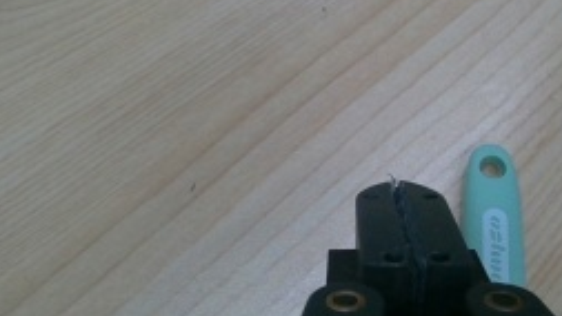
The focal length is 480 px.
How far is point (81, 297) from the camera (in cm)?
13.9
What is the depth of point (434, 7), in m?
0.174
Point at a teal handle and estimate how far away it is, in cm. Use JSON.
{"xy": [492, 188], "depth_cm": 14.1}
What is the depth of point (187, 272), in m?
0.140
